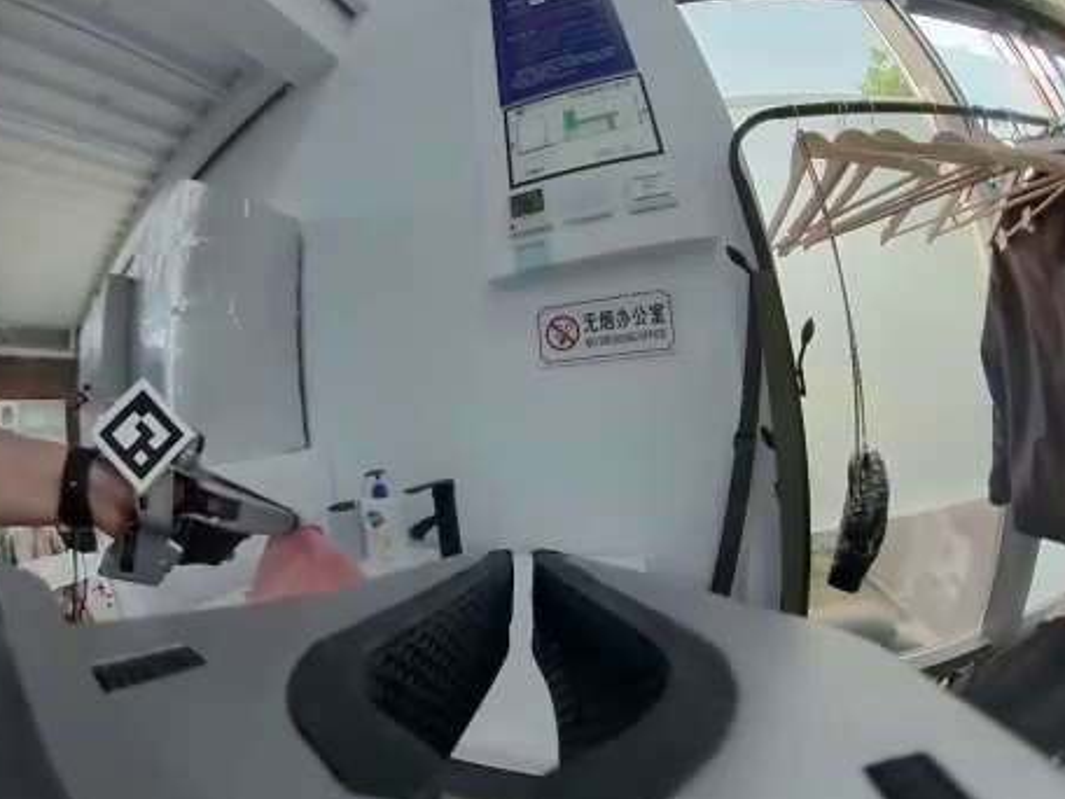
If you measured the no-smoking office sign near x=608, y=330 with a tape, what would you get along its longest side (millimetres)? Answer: I'd guess 255 millimetres.
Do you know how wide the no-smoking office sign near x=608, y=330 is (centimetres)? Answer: About 10.9 centimetres.
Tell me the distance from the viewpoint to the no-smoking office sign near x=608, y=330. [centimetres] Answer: Roughly 63.5 centimetres from the viewpoint.
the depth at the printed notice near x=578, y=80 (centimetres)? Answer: Looks like 61.7 centimetres.
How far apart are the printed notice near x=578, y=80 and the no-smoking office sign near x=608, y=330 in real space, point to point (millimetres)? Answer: approx 546 millimetres
